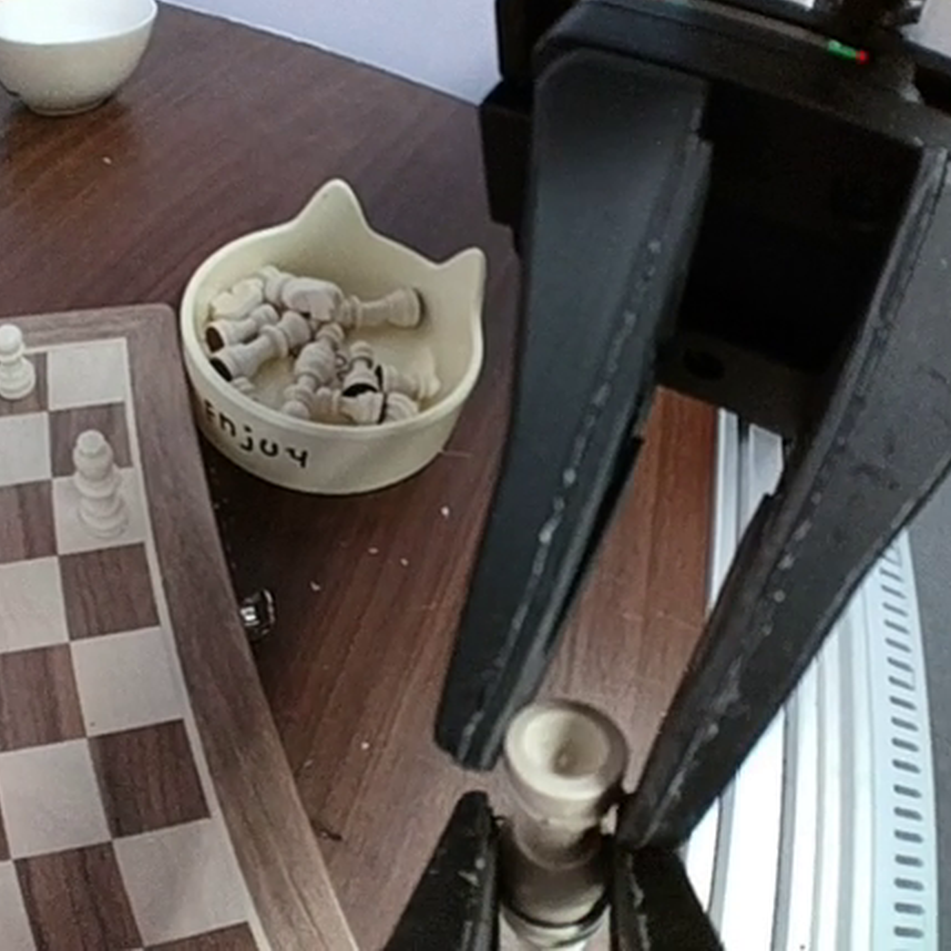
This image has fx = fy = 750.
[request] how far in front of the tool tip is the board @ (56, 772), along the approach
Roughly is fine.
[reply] 46 mm
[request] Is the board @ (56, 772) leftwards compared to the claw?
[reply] yes
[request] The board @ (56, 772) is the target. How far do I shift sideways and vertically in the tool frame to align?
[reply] 138 mm left, 64 mm down
